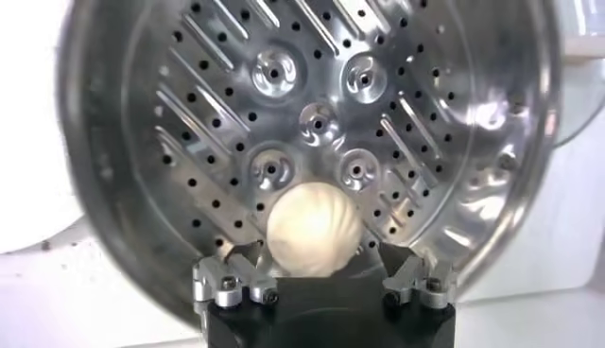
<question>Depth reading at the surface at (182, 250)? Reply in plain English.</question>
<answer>From the viewpoint of this photo, the surface at (182, 250) is 9.0 inches away.</answer>
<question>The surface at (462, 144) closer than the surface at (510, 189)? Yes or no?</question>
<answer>No.</answer>
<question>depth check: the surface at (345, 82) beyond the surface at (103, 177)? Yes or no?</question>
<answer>Yes.</answer>
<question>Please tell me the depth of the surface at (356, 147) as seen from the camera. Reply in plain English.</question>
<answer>The camera sees the surface at (356, 147) at a depth of 10.1 inches.</answer>
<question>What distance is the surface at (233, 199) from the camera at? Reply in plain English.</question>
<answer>The z-distance from the camera to the surface at (233, 199) is 9.7 inches.</answer>
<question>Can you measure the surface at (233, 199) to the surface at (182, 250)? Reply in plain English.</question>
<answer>The surface at (182, 250) lies at a distance from the surface at (233, 199) of about 2.0 inches.</answer>
